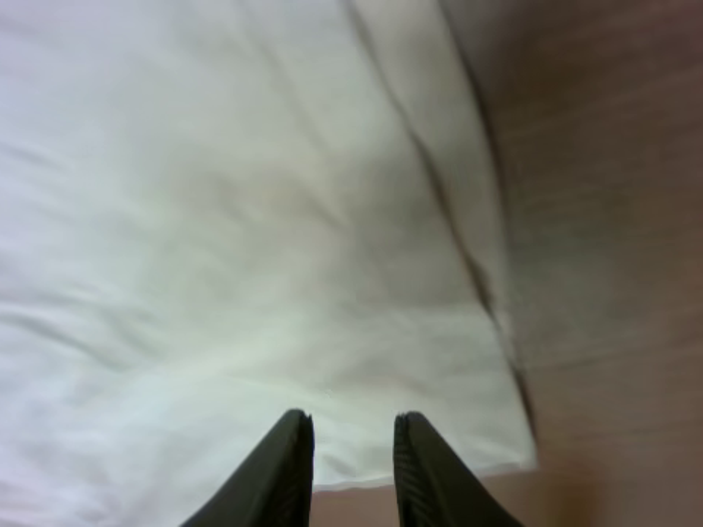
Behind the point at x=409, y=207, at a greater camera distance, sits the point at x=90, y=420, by 106 millimeters.
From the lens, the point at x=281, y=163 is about 163 millimeters away.
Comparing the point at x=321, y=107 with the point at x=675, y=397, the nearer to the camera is the point at x=321, y=107.
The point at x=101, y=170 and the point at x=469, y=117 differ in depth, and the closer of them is the point at x=469, y=117.
